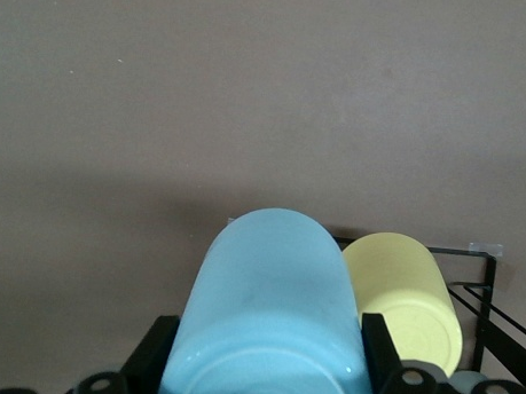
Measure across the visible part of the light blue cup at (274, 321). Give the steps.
Physical size: about 5.5 cm
Edge pixels: (180, 321), (358, 321)
Size in pixels = 358 - 180 = 178 px
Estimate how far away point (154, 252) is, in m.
0.371
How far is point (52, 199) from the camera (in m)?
0.363
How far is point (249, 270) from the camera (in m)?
0.151
